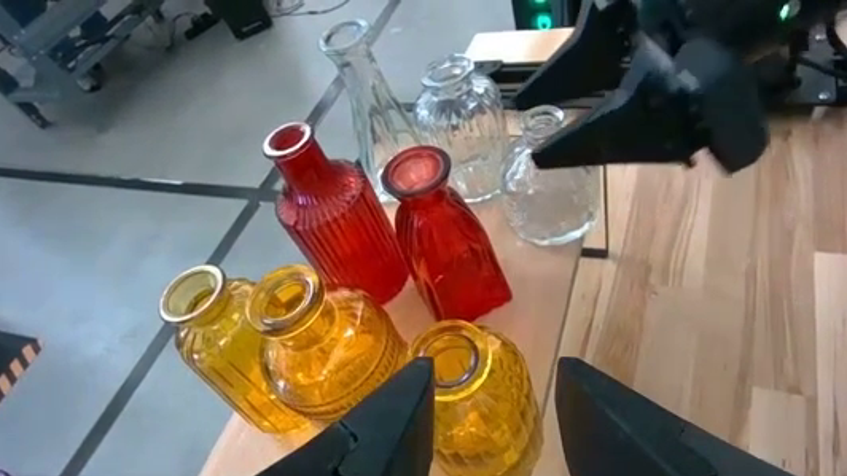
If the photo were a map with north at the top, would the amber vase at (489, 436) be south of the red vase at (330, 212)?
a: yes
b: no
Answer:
a
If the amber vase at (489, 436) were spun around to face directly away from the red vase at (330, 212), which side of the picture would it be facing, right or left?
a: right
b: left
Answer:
a
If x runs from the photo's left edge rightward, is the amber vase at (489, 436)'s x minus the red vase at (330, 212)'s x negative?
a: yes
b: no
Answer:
b
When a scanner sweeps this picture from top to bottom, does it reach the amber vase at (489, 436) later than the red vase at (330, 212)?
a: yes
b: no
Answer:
a
